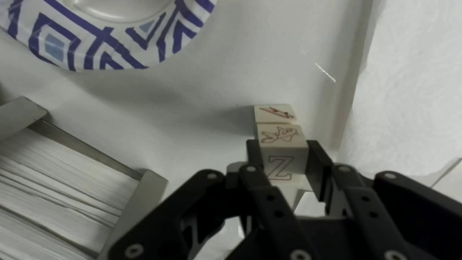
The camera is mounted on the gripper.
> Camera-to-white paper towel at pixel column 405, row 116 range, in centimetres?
19.7 centimetres
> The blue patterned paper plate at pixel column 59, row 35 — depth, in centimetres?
16.3 centimetres
